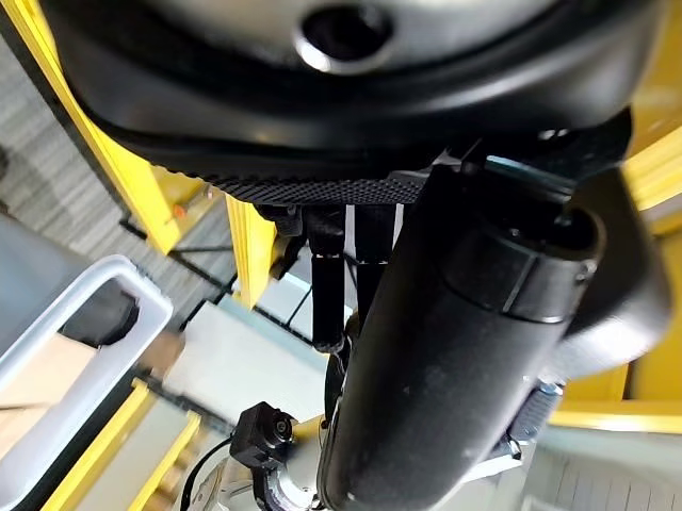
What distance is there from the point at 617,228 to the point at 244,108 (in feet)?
0.347

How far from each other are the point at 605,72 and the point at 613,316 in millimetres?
71

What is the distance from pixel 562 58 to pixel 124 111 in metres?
0.083

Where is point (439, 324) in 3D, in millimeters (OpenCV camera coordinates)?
(17, 11, 64)

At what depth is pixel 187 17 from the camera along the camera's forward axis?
52 mm

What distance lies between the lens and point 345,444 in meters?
0.091

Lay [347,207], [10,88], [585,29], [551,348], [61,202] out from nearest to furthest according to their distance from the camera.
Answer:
[585,29], [551,348], [347,207], [10,88], [61,202]

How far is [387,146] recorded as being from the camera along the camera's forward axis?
0.063 metres

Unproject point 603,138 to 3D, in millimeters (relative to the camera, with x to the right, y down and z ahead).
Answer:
(41, -21, 53)

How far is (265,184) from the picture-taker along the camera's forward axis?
0.082m

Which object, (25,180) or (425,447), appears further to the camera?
(25,180)

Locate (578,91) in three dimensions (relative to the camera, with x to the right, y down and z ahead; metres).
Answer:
(0.034, -0.027, 0.049)

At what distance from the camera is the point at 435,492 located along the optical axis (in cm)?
8.7

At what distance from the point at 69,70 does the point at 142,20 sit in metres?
0.026

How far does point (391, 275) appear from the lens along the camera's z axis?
72 millimetres

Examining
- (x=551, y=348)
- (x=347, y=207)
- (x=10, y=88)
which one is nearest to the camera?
(x=551, y=348)

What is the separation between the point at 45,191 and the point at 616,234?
1227 millimetres

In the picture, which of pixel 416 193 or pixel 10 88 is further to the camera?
pixel 10 88

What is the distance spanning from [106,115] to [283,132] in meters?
0.042

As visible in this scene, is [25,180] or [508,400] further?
[25,180]

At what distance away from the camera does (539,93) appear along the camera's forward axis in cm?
5.0

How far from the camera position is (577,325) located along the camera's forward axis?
94 mm

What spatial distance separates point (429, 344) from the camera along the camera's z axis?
0.067 m
